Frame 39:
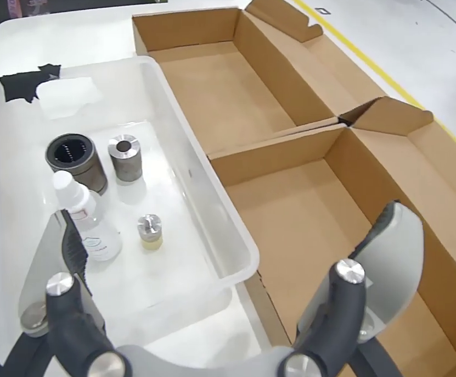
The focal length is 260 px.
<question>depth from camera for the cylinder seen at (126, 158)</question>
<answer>30.6 cm</answer>
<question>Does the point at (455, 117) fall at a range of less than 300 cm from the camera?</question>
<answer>Yes</answer>
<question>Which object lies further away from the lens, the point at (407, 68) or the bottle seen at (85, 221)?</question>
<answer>The point at (407, 68)</answer>
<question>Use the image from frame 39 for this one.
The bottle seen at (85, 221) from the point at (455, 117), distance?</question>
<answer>241.2 cm</answer>
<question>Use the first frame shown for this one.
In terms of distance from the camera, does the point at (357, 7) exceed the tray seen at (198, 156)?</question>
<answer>Yes</answer>
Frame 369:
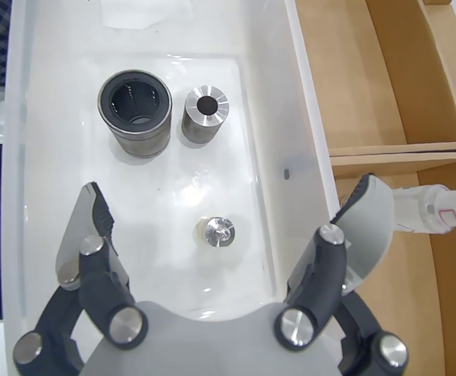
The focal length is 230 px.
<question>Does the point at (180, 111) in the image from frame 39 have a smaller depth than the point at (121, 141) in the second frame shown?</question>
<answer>No</answer>
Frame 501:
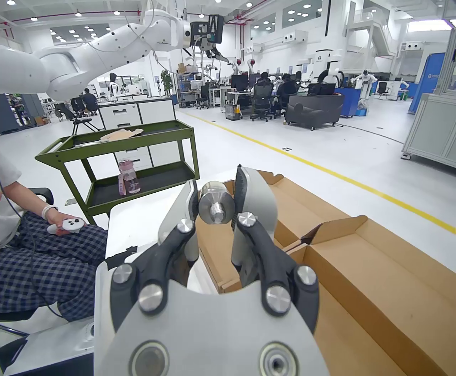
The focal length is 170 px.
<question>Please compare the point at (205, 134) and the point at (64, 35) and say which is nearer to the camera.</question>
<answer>The point at (205, 134)</answer>
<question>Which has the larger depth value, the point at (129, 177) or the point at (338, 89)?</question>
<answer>The point at (338, 89)</answer>
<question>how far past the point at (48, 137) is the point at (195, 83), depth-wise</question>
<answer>205.8 cm</answer>
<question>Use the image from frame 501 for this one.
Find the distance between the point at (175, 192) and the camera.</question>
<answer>71.4 cm</answer>
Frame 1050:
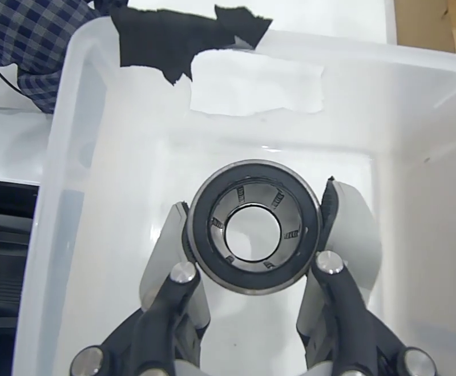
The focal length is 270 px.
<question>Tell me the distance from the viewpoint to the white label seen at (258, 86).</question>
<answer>15.0 cm</answer>
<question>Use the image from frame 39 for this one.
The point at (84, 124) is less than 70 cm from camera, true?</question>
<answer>Yes</answer>
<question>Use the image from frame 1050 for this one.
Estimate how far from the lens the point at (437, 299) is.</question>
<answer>12.9 cm</answer>
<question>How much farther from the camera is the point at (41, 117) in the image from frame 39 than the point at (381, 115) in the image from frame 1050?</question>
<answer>15.5 cm</answer>
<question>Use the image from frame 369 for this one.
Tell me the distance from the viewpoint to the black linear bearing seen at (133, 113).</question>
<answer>18.6 cm</answer>
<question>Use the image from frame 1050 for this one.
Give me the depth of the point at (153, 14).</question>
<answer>11.9 cm</answer>
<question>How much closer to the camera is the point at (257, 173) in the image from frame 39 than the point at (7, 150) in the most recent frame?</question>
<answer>9.4 cm</answer>
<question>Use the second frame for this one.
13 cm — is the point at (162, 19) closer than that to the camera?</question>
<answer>No</answer>
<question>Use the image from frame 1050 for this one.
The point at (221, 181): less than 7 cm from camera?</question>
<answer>No</answer>
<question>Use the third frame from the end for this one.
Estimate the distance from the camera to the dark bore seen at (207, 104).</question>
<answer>19.2 cm</answer>
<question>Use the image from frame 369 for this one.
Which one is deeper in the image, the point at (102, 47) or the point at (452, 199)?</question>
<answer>The point at (102, 47)</answer>
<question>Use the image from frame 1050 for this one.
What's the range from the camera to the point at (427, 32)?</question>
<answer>18.4 cm</answer>
